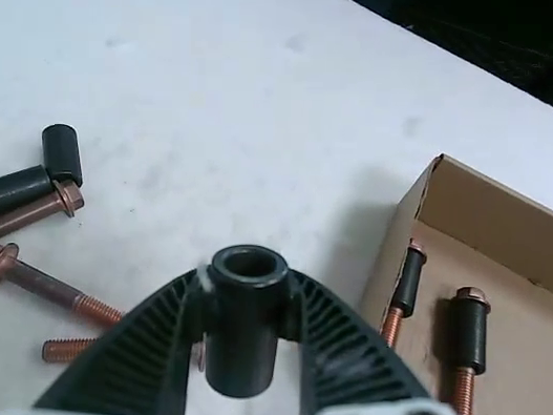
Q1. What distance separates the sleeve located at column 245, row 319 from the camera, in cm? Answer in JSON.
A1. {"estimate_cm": 11.8}

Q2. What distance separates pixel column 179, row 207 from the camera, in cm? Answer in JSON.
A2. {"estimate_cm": 26.0}

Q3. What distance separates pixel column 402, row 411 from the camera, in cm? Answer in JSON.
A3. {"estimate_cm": 7.9}

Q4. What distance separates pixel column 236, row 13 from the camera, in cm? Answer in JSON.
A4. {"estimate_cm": 38.2}

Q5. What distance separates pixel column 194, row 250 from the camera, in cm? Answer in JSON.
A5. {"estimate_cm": 24.7}

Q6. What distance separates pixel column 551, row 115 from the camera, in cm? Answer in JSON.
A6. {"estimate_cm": 40.6}

